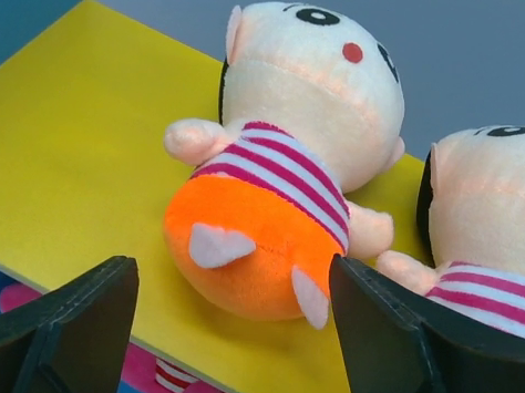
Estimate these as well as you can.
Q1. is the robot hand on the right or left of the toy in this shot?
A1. left

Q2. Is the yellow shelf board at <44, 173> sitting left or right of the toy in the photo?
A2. left

